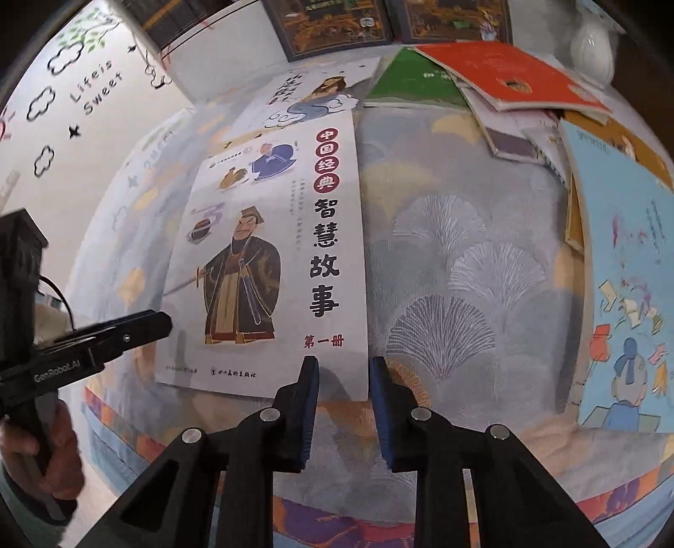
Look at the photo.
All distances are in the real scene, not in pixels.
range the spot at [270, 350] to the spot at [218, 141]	264 mm
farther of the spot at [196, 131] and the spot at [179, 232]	the spot at [196, 131]
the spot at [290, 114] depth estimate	222 mm
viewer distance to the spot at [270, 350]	135 mm
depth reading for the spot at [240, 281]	158 mm
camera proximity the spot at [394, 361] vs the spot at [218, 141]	the spot at [394, 361]
